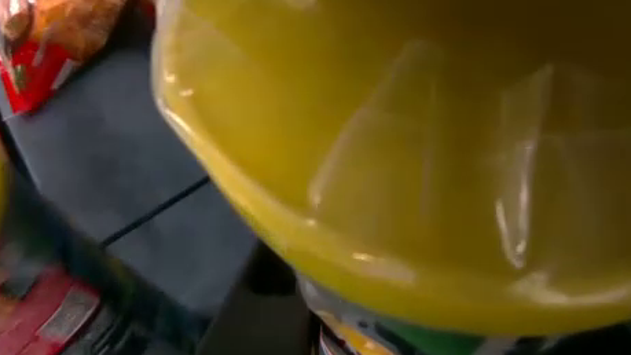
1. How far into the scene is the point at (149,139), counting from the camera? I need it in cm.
38.3 centimeters.
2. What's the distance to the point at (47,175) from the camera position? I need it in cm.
37.2 centimeters.
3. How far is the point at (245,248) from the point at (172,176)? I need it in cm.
8.8 centimeters.
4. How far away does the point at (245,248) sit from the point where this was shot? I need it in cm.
32.0 centimeters.
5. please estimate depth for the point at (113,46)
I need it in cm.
45.0 centimeters.
